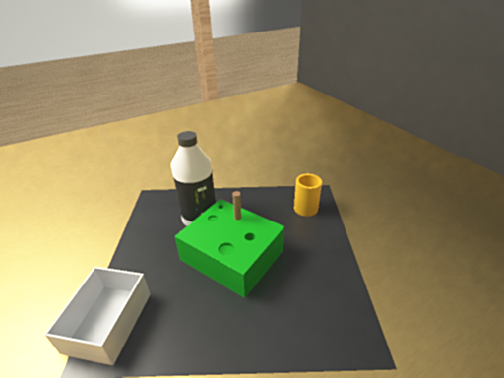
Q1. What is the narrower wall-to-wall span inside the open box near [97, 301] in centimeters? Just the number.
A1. 7

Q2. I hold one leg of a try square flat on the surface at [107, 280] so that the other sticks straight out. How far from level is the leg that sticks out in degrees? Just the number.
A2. 0

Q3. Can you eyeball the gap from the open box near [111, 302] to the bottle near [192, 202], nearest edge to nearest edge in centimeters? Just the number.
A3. 14

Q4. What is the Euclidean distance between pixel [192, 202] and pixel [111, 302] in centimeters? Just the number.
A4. 19

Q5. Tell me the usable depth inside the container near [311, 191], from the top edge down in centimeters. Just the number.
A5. 6

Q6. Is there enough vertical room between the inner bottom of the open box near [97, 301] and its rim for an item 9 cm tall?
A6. no

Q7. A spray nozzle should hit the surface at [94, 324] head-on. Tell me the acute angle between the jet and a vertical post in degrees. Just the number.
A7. 0

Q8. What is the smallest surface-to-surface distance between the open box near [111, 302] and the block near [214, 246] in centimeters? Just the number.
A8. 7

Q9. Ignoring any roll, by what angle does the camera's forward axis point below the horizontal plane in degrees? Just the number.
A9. 37

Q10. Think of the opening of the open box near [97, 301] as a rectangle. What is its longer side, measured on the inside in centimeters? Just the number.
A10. 10

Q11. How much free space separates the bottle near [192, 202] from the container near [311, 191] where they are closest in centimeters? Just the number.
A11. 15

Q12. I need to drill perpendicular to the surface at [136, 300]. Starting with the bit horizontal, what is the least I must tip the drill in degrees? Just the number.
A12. 0

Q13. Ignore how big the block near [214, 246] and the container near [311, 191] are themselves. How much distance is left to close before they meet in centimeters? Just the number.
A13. 9

